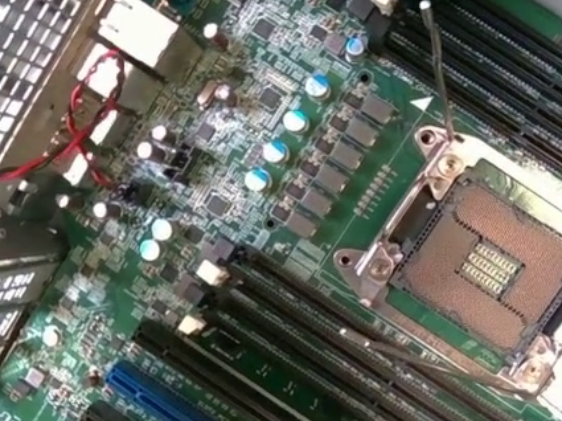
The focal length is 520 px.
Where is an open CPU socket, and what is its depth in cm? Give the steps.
Location: (491, 270)
Endpoints: (438, 354), (554, 179)
Apparent size = sqrt((554 - 438)**2 + (354 - 179)**2) = 210 px
Actual size ~ 8.0 cm
Distance = focal length * actual size / apparent size = 520 * 8.0 / 210 = 19.8 cm
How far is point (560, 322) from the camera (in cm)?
19.9
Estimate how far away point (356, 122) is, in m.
0.195
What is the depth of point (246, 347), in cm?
19.7
